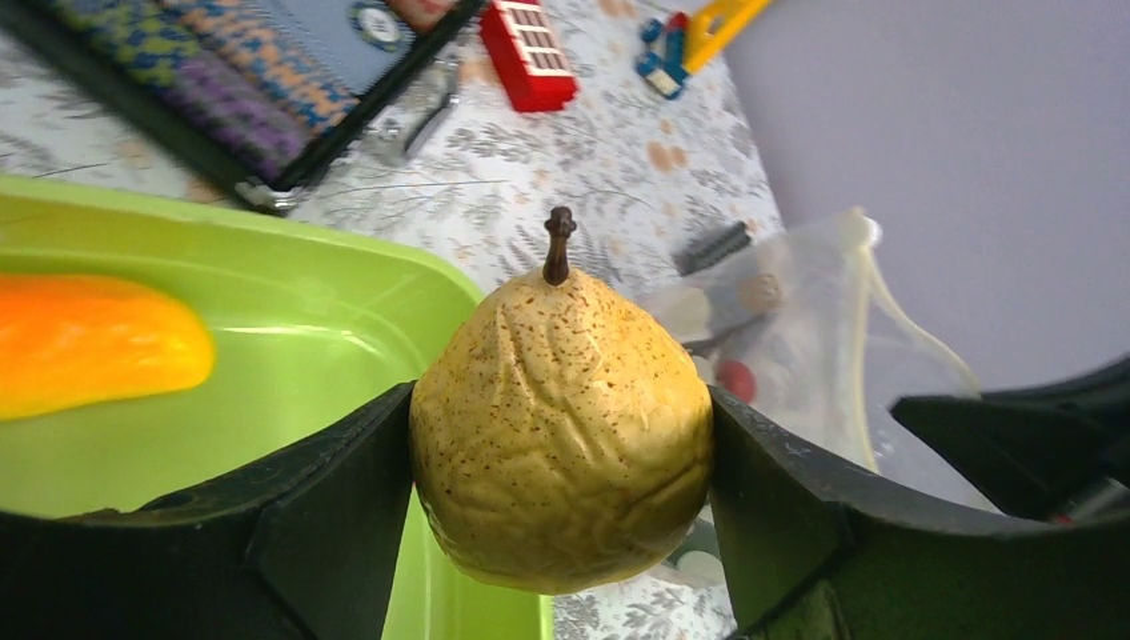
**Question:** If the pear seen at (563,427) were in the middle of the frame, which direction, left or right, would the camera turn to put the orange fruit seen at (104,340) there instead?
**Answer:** Left

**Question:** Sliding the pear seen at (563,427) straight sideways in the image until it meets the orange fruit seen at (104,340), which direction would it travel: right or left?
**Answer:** Left

